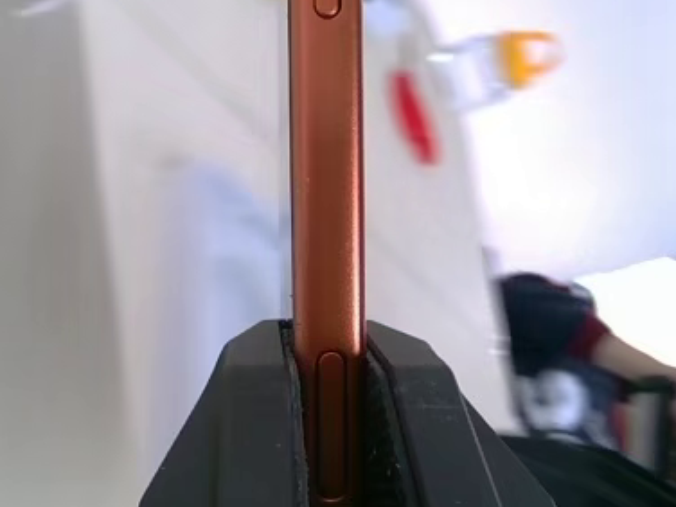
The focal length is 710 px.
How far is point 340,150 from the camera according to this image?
0.086m

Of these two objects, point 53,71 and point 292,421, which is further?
point 53,71

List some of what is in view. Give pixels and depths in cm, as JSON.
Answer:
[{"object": "phone", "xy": [324, 117], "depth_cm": 8.6}]

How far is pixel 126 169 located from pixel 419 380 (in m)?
0.209

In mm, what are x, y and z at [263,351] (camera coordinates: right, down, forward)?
(-9, 11, 81)

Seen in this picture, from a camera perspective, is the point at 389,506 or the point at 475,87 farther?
the point at 475,87

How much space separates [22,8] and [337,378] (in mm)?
206

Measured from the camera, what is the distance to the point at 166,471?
64 mm

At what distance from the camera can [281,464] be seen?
0.064m

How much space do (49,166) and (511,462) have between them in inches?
7.66

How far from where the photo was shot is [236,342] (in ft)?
0.272

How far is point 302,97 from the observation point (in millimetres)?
86

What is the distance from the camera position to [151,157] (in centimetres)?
27.9

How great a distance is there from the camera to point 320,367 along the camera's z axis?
3.28 inches

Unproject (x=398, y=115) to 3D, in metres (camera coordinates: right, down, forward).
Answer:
(0.052, -0.122, 0.650)

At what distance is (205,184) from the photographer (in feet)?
1.023

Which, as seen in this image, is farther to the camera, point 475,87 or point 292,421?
point 475,87
